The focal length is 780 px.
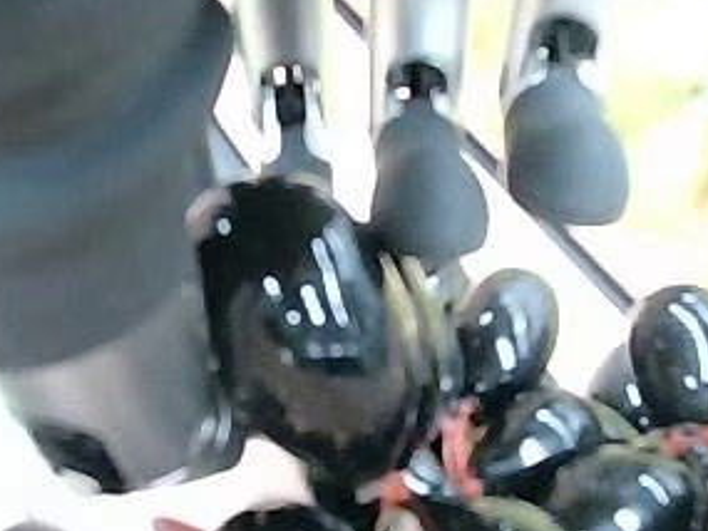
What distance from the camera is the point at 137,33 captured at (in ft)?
0.205

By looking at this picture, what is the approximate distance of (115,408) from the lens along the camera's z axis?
0.283 feet

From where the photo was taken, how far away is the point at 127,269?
7.6cm

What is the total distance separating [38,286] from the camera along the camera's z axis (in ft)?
0.236

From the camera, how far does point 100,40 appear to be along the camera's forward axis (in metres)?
0.060

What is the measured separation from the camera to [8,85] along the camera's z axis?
0.059 metres

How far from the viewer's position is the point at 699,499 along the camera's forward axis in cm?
9.8

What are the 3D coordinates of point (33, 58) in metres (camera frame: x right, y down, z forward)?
(-0.024, -0.015, 0.058)

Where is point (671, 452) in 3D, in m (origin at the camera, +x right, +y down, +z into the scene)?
(0.043, 0.026, 0.110)

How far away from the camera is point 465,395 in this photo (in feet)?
0.419

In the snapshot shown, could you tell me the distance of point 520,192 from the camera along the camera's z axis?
15.1 centimetres

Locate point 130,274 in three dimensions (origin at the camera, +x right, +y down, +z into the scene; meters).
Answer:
(-0.022, 0.001, 0.077)
